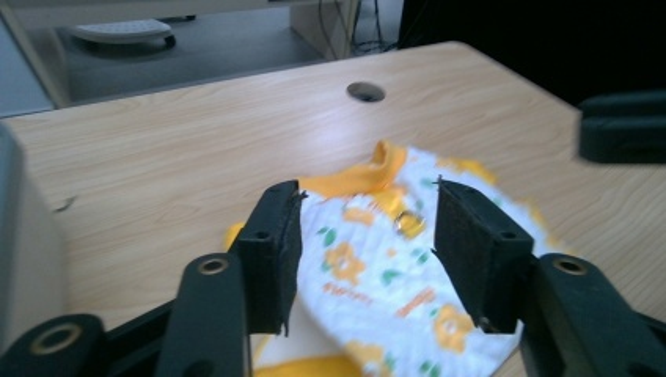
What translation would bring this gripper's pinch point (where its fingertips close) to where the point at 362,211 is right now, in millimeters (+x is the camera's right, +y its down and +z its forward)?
(12, 11, 141)

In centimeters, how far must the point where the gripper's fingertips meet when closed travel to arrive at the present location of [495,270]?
5.0

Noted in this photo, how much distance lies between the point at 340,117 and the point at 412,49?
0.775 ft

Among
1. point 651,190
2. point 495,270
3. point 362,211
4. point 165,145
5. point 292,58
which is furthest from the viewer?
point 292,58

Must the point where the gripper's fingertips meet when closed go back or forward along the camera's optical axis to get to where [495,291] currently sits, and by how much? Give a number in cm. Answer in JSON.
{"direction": "back", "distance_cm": 4.1}

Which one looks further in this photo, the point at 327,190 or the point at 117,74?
the point at 117,74

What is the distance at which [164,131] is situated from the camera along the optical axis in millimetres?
337

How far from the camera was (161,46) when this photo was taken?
1.559m

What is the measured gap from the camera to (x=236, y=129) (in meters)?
0.350

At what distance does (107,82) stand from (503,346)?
61.91 inches

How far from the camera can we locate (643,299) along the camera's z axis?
0.847 feet

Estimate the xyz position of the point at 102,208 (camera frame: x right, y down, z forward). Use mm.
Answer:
(-180, 16, 265)

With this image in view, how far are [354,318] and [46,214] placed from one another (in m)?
0.206

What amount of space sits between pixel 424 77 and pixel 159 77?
4.166 ft

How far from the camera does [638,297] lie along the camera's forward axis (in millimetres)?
259

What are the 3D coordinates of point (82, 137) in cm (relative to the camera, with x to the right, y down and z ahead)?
(-23.6, -4.8, 31.9)

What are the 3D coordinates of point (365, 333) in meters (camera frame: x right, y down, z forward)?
(0.017, 0.075, 0.175)

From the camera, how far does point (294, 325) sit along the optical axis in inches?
8.59

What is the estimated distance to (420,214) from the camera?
26.4 centimetres

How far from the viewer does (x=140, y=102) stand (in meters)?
0.365

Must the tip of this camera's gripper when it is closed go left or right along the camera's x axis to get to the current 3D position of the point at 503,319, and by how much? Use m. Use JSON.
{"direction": "right", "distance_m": 0.027}

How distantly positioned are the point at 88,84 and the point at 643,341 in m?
1.653

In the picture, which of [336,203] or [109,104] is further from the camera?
[109,104]

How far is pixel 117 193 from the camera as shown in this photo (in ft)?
0.907

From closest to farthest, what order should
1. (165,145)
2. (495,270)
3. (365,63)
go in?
(495,270) < (165,145) < (365,63)

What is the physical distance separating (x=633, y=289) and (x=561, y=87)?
2.702 ft
